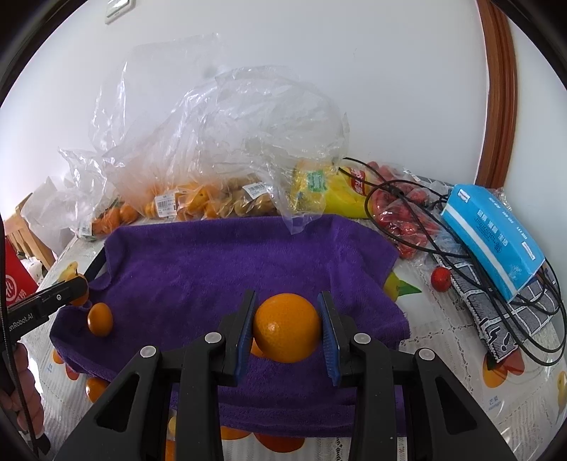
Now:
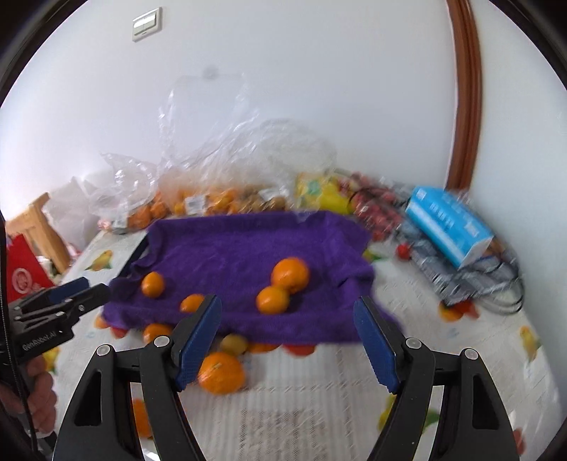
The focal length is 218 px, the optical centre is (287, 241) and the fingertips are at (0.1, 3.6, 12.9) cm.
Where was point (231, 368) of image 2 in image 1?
out of view
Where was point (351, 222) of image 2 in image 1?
[370, 232]
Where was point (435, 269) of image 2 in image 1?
[483, 308]
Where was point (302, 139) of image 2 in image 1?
[298, 109]
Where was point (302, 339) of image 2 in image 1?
[283, 431]
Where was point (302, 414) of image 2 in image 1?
out of view
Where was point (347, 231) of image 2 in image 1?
[364, 247]
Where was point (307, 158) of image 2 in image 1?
[307, 138]
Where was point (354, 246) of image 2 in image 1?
[374, 272]
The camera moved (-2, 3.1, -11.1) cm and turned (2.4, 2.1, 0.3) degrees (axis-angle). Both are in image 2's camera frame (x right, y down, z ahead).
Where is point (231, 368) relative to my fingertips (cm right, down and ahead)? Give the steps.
In image 1: out of view, so can't triangulate
Depth by eye ≈ 16.4 cm
Right of the camera ≈ -4.9 cm
Down from the camera ≈ 11.2 cm
From the fingertips = (right, down, depth) - fingertips = (-4.9, 11.2, 16.4) - (0.1, 3.6, 12.9) = (-5.0, 7.6, 3.5) cm
Would closing now pinch that exact spot? no
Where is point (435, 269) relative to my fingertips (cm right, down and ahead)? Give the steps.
In image 1: (483, 308)
Lens distortion: too large to triangulate
Depth by eye ≈ 26.2 cm
Right of the camera ≈ 21.5 cm
Down from the camera ≈ 4.1 cm
From the fingertips = (right, down, depth) - fingertips = (21.5, 4.1, 26.2) - (0.1, 3.6, 12.9) = (21.4, 0.5, 13.3) cm
Would closing now pinch that exact spot? no
